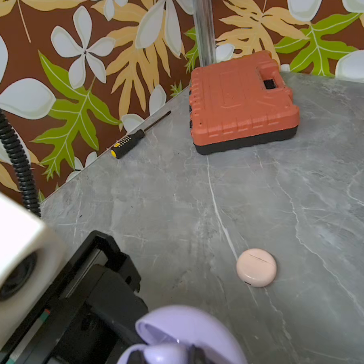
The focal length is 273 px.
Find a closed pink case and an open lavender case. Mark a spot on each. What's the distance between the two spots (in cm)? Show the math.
Closed pink case: pixel (256, 266), depth ≈ 35.1 cm
Open lavender case: pixel (217, 347), depth ≈ 9.9 cm
Offset in the image plane ≈ 10.8 cm
Depth offset = 35.1 − 9.9 = 25.2 cm
Total distance = √(offset in the image plane² + depth offset²) = √(10.8² + 25.2²) = 27.4 cm
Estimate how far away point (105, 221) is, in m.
0.508
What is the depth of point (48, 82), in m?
0.570
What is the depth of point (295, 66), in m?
0.681
